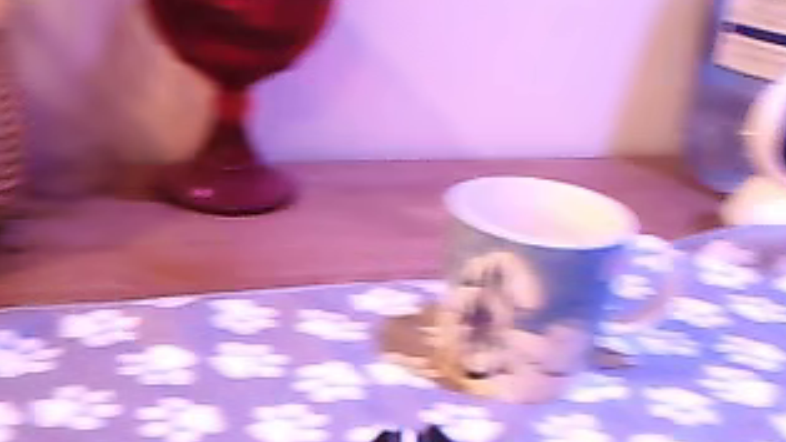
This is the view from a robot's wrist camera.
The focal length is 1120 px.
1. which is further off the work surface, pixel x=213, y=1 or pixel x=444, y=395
pixel x=213, y=1
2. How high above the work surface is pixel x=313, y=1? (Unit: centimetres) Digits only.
12.7
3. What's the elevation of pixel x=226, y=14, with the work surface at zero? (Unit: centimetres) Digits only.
11.7
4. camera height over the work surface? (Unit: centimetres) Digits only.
25.3
